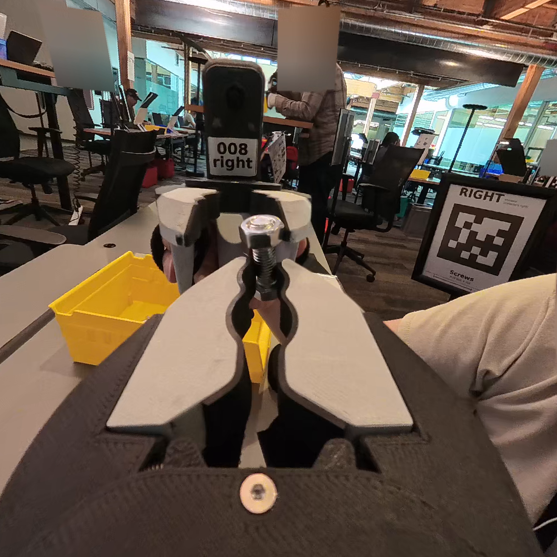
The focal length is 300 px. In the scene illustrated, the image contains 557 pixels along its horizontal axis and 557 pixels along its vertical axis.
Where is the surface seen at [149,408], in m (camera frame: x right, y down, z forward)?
(-0.029, 0.029, 0.066)

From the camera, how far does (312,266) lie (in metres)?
1.001

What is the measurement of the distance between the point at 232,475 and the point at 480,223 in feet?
2.961

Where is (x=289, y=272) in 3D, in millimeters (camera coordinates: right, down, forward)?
(4, -2, 115)

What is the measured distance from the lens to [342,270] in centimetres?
274.7

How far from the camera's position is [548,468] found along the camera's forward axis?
0.291 m

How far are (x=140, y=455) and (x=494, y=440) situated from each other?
1.341 ft

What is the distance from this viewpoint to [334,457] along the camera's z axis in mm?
58

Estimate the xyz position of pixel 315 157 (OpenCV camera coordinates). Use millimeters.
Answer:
(253, -850, 2175)

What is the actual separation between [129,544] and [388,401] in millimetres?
54

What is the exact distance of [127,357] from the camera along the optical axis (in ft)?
0.256

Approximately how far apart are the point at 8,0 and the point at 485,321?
25.840 ft

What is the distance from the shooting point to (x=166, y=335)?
0.085 meters

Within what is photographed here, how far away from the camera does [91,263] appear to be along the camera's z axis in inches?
28.64

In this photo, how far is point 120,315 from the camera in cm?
55.3

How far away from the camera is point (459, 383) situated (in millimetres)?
357
